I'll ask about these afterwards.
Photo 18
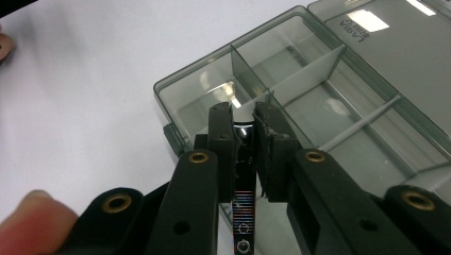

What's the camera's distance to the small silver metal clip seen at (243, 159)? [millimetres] 96 mm
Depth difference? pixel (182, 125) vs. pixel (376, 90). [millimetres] 33 mm
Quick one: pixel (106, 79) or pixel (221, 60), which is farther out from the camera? pixel (106, 79)
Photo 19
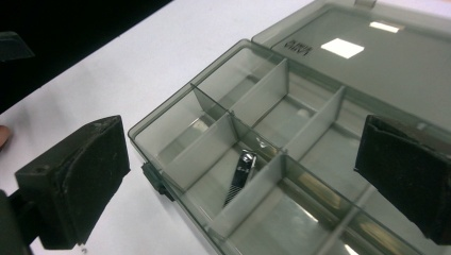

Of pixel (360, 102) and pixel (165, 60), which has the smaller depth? pixel (360, 102)
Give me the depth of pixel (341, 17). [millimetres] 248 mm
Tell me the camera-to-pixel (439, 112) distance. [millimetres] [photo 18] 175 mm
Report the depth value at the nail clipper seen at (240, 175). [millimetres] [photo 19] 173 mm
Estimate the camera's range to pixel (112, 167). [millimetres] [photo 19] 79 mm
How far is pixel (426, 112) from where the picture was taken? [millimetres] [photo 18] 177 mm
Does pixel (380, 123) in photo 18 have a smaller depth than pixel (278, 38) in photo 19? yes
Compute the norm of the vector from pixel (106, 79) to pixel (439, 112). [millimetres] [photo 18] 283 mm
